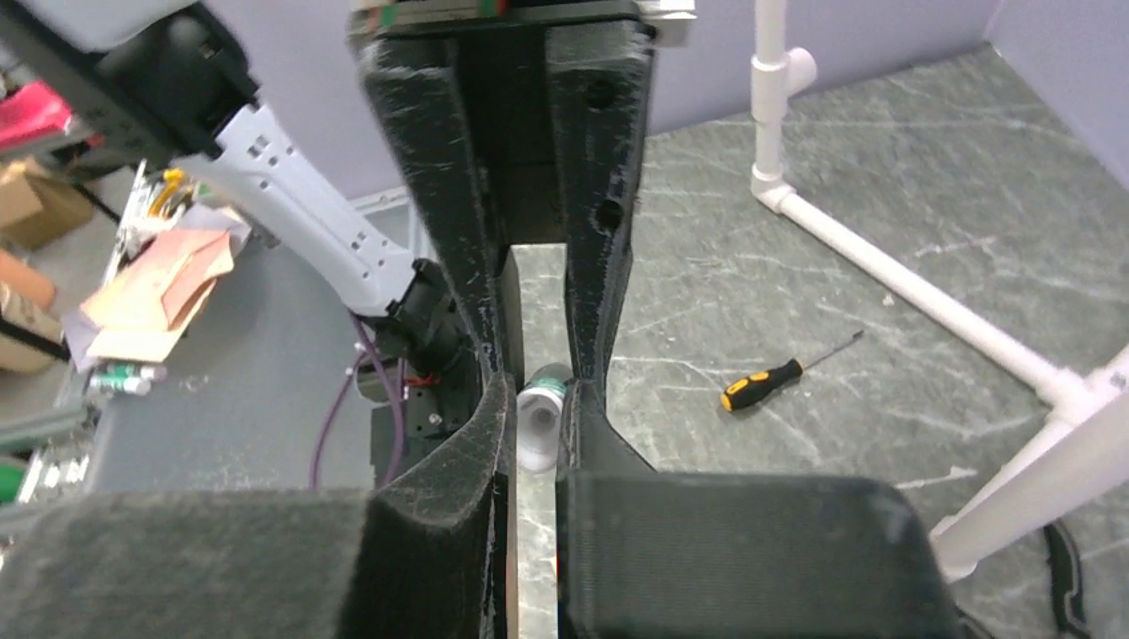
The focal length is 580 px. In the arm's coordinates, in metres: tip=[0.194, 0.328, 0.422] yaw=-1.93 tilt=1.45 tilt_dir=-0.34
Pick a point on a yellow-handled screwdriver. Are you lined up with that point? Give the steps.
Yellow-handled screwdriver: at (754, 386)
Spot straight below the gripper: (672, 601)
Gap right in the image ≈ 0.094 m
Gap up in the image ≈ 0.179 m
Image right, in the arm's axes = (cos(yaw), sin(yaw)) = (cos(-1.93), sin(-1.93)) = (-0.352, -0.936)
Image up, in the arm's axes = (-sin(yaw), cos(yaw)) = (0.936, -0.352)
Move = gap right * image right + gap up * image up = 0.094 * (-0.352, -0.936) + 0.179 * (0.936, -0.352) = (0.134, -0.151) m
Target = tip + move = (0.194, 0.328) + (0.134, -0.151) = (0.328, 0.177) m
Distance to move = sqrt(0.134^2 + (-0.151)^2) = 0.202 m
Lined up (within 0.02 m)? 0.202 >= 0.02, so no
